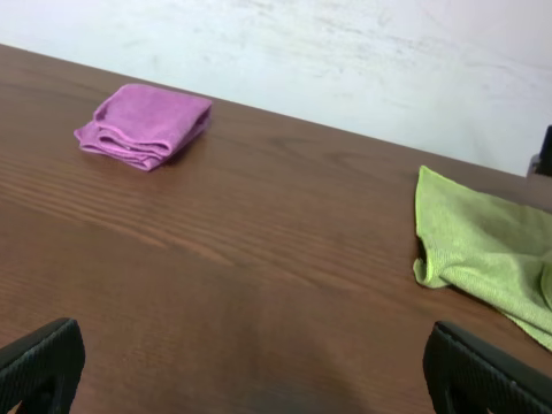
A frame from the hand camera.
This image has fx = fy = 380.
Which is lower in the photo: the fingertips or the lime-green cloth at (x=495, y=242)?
the fingertips

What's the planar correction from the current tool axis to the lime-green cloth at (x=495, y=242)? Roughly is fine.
29cm right; 16cm down

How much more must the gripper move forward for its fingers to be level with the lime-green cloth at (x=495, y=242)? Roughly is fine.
31cm

